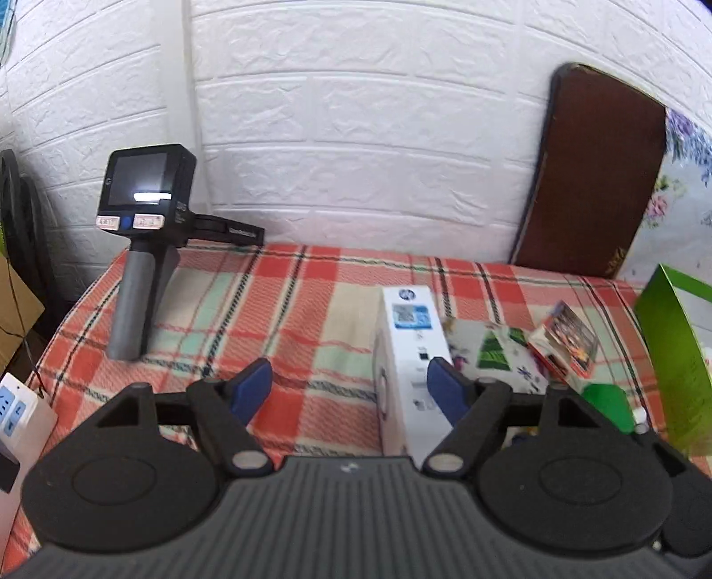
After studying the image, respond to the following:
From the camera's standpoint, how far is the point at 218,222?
27.5 centimetres

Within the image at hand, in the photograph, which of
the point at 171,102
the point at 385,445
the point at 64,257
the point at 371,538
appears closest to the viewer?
the point at 371,538

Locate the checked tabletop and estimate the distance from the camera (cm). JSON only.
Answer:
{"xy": [285, 321], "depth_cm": 26.3}

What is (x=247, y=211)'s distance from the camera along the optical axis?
35.5cm

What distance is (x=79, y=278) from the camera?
0.434 meters

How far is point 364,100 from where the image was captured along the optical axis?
27.1cm

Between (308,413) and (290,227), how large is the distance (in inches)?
8.76

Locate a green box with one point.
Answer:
(673, 361)

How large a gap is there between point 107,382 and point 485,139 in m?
0.405

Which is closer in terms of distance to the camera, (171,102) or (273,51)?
(273,51)

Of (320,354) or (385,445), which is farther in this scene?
(320,354)

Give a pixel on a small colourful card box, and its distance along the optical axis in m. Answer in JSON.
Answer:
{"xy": [563, 341], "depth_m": 0.210}

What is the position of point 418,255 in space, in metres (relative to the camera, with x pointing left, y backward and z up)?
(-0.080, -0.361, 0.036)

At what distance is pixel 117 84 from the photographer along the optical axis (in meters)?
0.247

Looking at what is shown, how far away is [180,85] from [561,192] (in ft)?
1.337

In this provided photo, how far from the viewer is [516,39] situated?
211mm

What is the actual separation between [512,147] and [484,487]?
0.327 metres

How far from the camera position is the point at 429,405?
0.462 feet

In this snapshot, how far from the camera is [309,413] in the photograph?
207 millimetres

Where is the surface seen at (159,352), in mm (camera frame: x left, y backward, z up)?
(155, -239, -53)

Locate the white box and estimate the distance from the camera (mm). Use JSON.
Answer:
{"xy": [412, 356], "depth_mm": 163}
